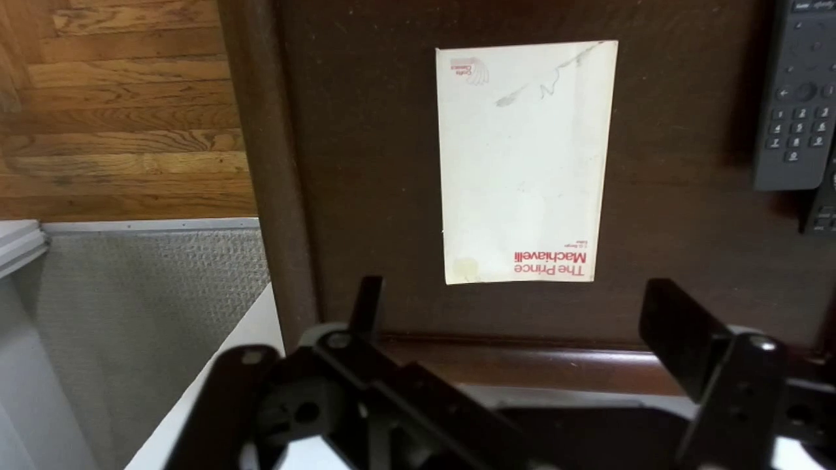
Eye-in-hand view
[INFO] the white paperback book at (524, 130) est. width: 4.9 inches
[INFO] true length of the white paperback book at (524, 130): 7.5 inches
